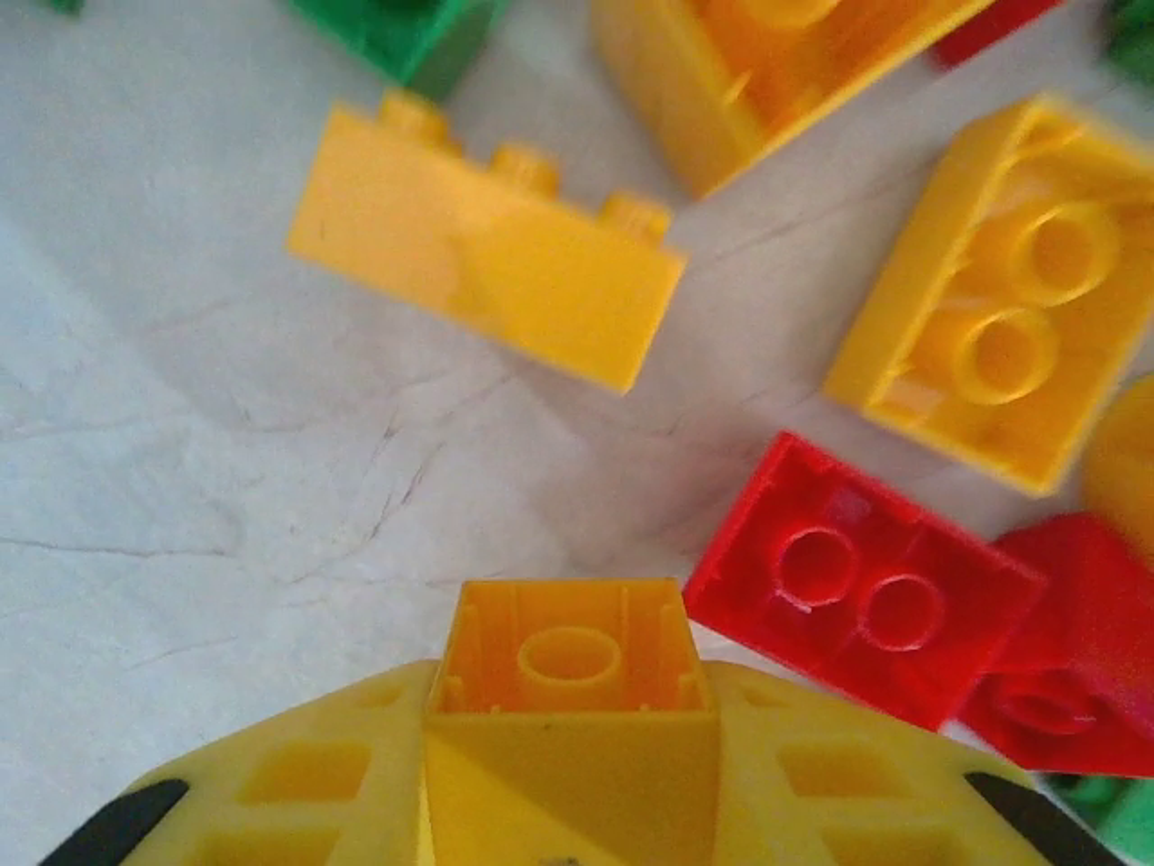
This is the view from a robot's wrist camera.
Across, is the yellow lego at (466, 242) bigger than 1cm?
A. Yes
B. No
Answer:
A
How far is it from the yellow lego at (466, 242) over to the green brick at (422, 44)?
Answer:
2.8cm
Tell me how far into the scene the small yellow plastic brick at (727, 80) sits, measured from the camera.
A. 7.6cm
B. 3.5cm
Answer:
A
